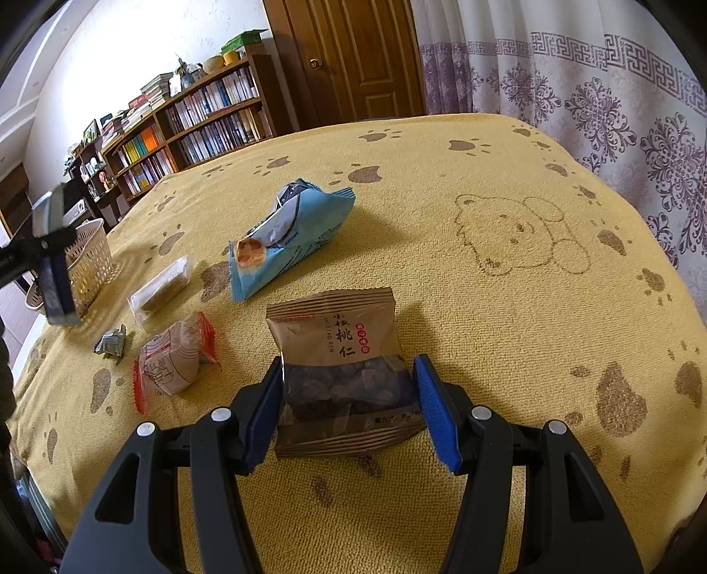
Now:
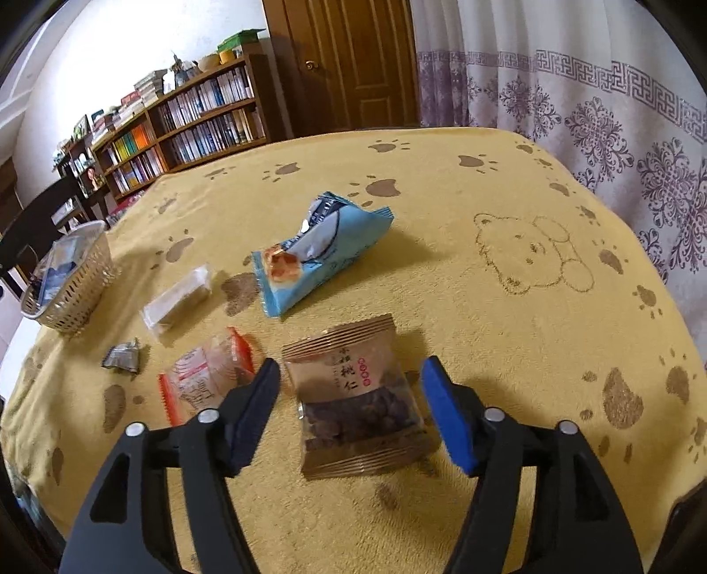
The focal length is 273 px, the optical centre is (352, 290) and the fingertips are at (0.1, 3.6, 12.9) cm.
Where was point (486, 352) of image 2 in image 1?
[452, 339]
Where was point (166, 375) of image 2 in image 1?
[139, 357]
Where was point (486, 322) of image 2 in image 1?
[455, 306]
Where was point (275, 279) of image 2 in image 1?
[242, 265]
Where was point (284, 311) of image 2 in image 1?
[249, 295]
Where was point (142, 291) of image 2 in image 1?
[134, 283]
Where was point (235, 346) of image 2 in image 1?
[200, 330]
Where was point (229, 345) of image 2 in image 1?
[195, 328]
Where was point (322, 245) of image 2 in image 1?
[283, 229]
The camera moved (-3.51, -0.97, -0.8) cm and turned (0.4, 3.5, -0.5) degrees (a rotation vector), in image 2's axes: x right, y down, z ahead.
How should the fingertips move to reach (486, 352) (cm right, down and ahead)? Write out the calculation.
In image 1: (452, 339)
Lens distortion: too large to triangulate
Estimated depth ~ 14.0 cm
Right of the camera ~ 7.7 cm
Down from the camera ~ 3.5 cm
From the fingertips = (right, down, depth) - fingertips = (7.7, 3.5, 14.0) - (0.1, 3.6, 12.9) = (7.6, -0.1, 1.1) cm
Between the fingers? no
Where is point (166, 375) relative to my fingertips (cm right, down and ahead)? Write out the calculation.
In image 1: (139, 357)
Lens distortion: too large to triangulate
Estimated depth ~ 13.7 cm
Right of the camera ~ -11.8 cm
Down from the camera ~ 5.4 cm
From the fingertips = (right, down, depth) - fingertips = (-11.8, 5.4, 13.7) - (0.1, 3.6, 12.9) = (-11.9, 1.8, 0.8) cm
Between the fingers? no
